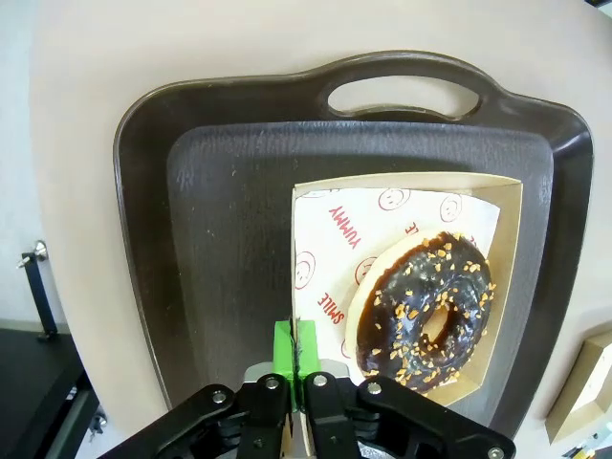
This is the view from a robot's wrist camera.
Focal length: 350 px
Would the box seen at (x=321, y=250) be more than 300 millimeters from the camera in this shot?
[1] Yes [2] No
2
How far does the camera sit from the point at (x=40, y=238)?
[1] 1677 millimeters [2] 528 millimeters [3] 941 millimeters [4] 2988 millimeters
3
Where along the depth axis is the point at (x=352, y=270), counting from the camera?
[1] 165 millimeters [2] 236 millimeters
1
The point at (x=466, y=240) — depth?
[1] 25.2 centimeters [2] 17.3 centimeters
2
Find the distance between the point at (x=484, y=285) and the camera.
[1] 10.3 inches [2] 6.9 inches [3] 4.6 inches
2
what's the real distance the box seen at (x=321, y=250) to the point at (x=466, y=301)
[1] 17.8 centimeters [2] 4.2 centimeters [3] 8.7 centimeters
3
